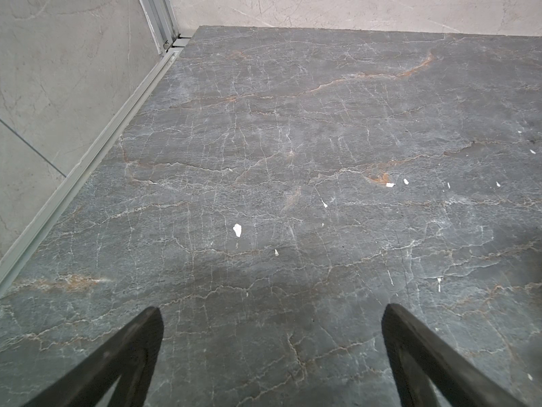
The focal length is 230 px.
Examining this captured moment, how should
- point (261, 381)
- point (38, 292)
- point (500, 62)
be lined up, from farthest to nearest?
point (500, 62) → point (38, 292) → point (261, 381)

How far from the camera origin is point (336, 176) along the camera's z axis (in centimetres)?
19.4

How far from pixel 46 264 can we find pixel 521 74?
0.50 m

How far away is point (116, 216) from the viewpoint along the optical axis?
186 millimetres

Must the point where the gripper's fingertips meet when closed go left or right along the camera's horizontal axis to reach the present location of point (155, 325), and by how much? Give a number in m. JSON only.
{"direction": "left", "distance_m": 0.047}

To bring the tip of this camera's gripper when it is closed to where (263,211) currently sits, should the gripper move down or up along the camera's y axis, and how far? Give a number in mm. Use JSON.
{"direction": "up", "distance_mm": 42}

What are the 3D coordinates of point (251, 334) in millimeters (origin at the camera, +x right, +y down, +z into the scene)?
(-12, 73, 139)

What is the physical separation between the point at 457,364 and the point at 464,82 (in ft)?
1.00

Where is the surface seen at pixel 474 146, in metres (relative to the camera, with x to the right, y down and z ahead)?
(0.186, -0.049, 0.204)

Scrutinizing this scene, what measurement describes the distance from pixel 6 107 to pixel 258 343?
293 millimetres

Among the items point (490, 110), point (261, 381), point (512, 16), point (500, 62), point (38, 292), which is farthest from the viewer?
point (512, 16)

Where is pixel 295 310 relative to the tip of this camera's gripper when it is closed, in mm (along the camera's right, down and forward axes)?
(15, 14, 48)

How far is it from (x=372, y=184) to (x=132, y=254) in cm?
19.3

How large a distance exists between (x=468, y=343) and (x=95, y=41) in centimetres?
45.1

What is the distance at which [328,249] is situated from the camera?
0.16 metres

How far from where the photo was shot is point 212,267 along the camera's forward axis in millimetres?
161

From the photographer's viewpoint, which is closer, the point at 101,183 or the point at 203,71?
the point at 101,183

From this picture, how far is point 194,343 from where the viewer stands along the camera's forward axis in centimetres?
13.8

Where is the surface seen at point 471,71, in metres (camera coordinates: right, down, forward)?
(0.239, -0.147, 0.263)

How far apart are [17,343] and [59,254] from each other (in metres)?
0.05

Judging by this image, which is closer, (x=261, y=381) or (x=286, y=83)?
(x=261, y=381)

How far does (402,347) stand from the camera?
8.5cm

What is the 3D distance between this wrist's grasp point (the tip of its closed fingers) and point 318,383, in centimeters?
5.8

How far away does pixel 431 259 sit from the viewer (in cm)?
15.5

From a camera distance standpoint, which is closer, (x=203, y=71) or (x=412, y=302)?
(x=412, y=302)

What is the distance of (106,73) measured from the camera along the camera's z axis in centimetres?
30.0

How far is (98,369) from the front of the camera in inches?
2.55
